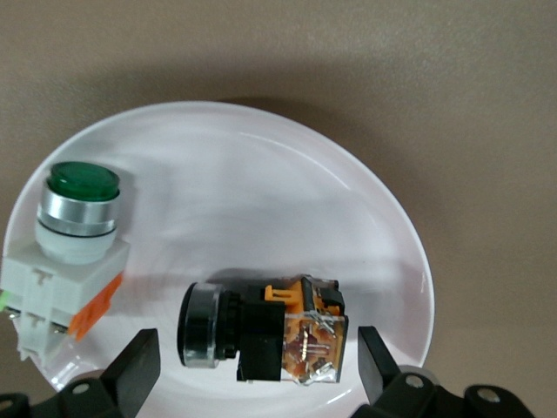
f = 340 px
In the camera view, does sliding the green switch at (73, 236) toward the orange switch at (265, 330) mean moving it right or left?
[A] right [B] left
=> A
Scanning the photo from right to left, which object comes up first: the orange switch at (265, 330) or the green switch at (73, 236)?
[A] the orange switch [B] the green switch
=> A
Ranking the objects by how close they appear to the image's bottom edge, closest first, does the orange switch at (265, 330) rank above the green switch at (73, 236)?
[A] yes [B] no
=> A
